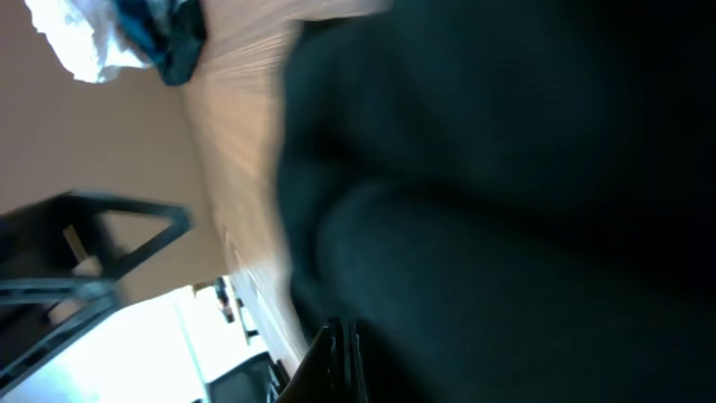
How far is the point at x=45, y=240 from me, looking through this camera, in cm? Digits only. 22
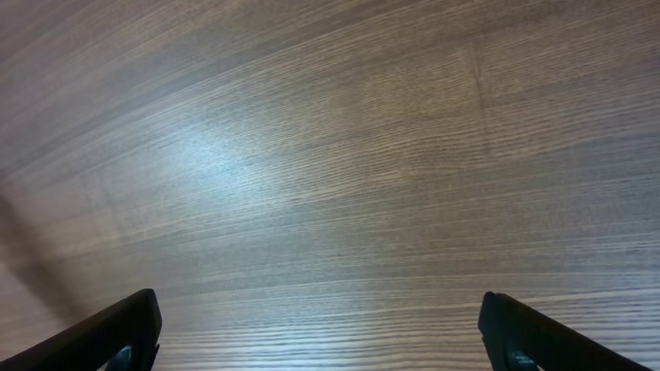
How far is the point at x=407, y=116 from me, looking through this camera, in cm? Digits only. 30
